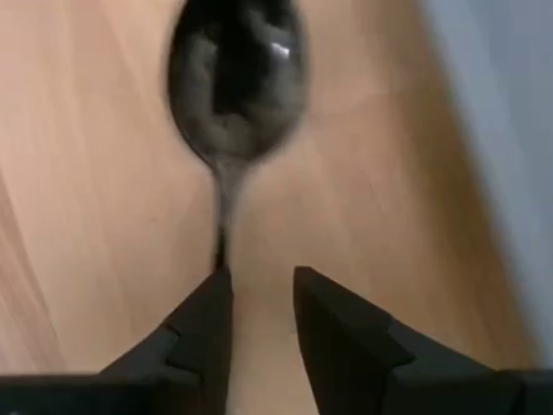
Which horizontal and vertical shift centers the end effector on the spoon at (236, 80)? The lateral and vertical move bringing the gripper in line with the spoon at (236, 80) is 0.8 centimeters left and 5.1 centimeters up.
How much more forward travel do the fingers need to be level with the spoon at (236, 80)? Projected onto the approach axis, the distance from the fingertips to the spoon at (236, 80) comes to 2.0 centimeters.
